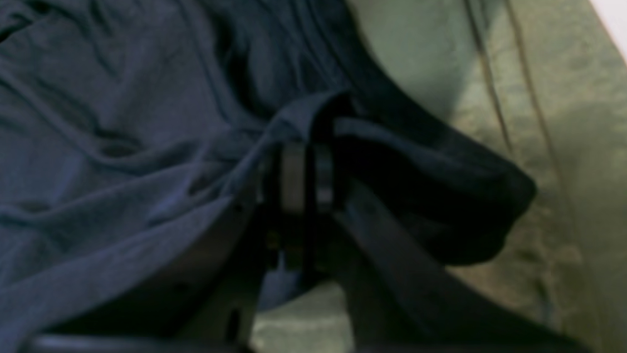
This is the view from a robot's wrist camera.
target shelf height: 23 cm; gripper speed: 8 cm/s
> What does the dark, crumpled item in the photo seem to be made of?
It seems to be made of soft fabric.
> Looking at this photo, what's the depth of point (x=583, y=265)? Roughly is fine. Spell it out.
Eleven centimetres
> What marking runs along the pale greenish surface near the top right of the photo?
A pair of roughly parallel lines, like a seam, runs along it.
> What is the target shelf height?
The target shelf height is 23 cm.
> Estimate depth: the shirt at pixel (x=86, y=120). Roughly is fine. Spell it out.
Twenty centimetres
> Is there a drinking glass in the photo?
No, there isn't.
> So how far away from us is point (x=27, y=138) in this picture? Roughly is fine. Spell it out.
Twenty-two centimetres
